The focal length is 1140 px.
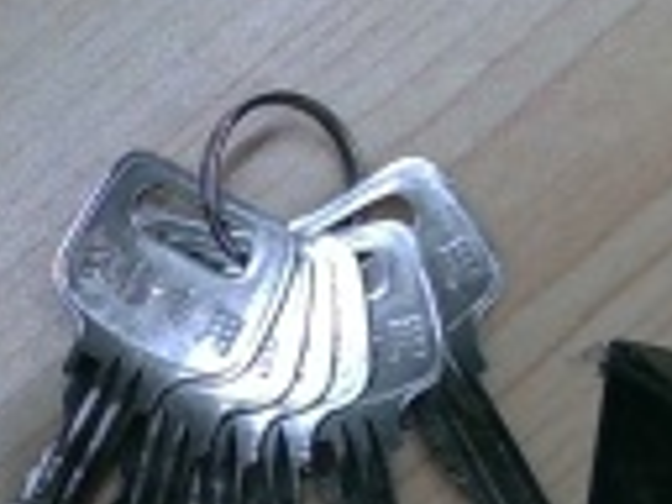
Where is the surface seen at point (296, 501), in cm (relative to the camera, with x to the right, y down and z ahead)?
(-0.5, 2.8, 12.5)

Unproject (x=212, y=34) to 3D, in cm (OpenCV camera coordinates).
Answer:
(-1.4, -2.5, 13.2)

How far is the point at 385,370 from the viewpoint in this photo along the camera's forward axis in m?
0.126

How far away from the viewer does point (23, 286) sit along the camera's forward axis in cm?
12.6

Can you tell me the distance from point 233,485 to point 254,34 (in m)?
0.051

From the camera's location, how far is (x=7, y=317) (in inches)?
4.92

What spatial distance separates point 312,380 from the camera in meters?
0.124

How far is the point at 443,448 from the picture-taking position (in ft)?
0.418

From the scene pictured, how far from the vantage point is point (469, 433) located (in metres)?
0.128

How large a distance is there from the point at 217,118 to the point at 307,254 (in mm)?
19

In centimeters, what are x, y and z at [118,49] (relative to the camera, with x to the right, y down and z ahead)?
(-2.5, -2.3, 13.0)

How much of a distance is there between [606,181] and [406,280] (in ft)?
0.085

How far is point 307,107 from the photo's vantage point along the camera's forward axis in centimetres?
13.1

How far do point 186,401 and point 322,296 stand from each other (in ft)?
0.062

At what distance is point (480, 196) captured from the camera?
134 millimetres

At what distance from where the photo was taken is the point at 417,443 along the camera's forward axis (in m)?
0.129

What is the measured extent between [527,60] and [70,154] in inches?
2.07

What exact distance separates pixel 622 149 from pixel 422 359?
0.033 meters
